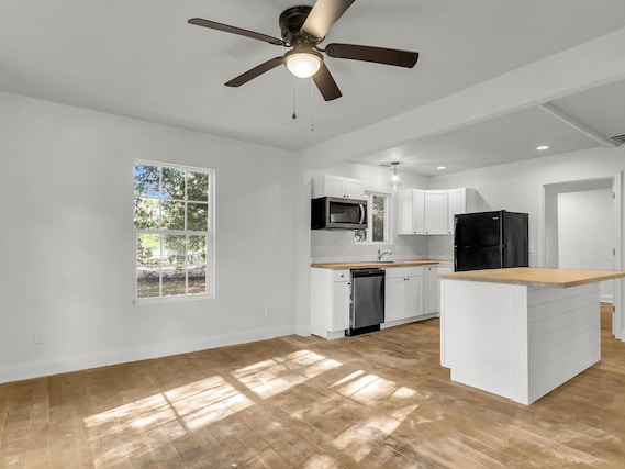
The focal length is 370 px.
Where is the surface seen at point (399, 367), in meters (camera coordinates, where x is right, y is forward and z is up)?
(0.85, 3.66, -1.30)

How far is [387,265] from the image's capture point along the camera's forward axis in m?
5.34

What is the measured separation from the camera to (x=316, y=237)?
5.43 meters

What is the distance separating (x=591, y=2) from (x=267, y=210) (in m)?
3.62

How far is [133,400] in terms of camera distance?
2.86 meters

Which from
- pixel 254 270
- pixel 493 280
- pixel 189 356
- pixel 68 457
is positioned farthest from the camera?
pixel 254 270

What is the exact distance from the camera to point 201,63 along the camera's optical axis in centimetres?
271

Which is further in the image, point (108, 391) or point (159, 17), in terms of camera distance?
point (108, 391)

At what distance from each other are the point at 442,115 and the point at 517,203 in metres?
3.32

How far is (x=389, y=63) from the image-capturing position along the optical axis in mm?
2092

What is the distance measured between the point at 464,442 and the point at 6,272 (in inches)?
151

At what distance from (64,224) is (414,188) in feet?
17.5

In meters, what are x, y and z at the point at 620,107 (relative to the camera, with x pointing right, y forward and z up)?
(2.96, 3.62, 1.23)

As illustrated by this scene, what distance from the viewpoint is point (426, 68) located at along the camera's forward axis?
2801 mm

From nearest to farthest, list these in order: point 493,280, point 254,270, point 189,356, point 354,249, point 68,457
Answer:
1. point 68,457
2. point 493,280
3. point 189,356
4. point 254,270
5. point 354,249

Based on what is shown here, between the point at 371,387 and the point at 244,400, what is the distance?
106cm

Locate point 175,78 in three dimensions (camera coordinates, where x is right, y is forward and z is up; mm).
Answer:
(-1092, 2944, 1240)

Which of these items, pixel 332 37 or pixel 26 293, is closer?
pixel 332 37

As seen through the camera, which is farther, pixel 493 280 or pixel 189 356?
pixel 189 356

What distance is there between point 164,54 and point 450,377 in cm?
347

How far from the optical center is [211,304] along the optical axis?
4336 millimetres

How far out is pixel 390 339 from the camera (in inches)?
186

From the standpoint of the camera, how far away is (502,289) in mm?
2962
